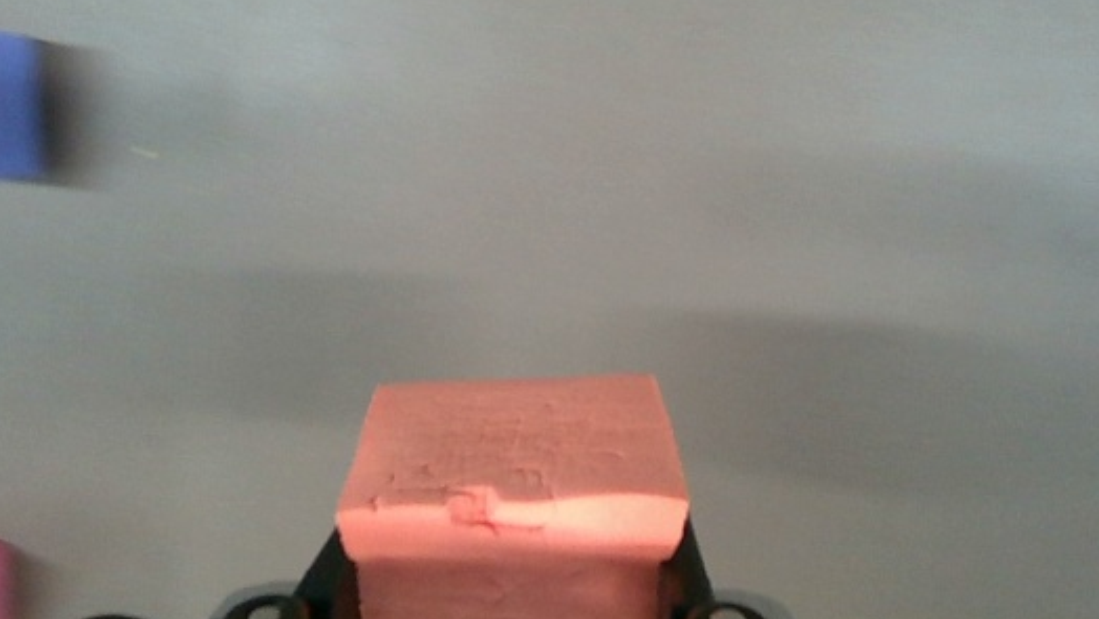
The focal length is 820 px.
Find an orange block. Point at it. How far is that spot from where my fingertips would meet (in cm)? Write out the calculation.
Where the fingertips would meet: at (517, 576), depth ≈ 16.4 cm
Orange block: at (512, 513), depth ≈ 13.3 cm
Ahead = object depth − fingertip depth = 13.3 − 16.4 = -3.1 cm
Right of the fingertips ≈ 0.1 cm
Down from the fingertips ≈ -2.2 cm
Straight-line distance = √(ahead² + right² + down²) = √((-3.1)² + 0.1² + (-2.2)²) = 3.8 cm
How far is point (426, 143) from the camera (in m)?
0.337
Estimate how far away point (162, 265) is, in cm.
35.5
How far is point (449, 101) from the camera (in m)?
0.333
